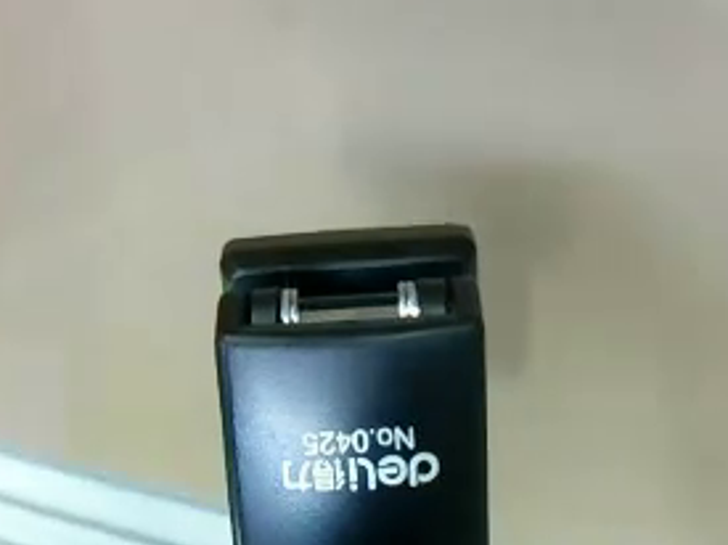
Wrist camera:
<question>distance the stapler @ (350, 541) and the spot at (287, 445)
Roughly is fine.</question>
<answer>12 millimeters</answer>
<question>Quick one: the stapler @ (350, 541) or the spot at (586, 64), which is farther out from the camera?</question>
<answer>the spot at (586, 64)</answer>
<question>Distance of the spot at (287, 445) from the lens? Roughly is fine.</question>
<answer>96 millimeters</answer>
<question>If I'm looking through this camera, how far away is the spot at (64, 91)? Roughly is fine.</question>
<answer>231 millimeters</answer>
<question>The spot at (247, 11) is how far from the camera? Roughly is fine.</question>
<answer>214 millimeters</answer>
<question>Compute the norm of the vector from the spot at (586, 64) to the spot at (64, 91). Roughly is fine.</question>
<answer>124 millimeters</answer>
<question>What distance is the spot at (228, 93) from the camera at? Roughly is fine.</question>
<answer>222 millimeters</answer>
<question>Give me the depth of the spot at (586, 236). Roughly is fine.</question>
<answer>213 millimeters</answer>
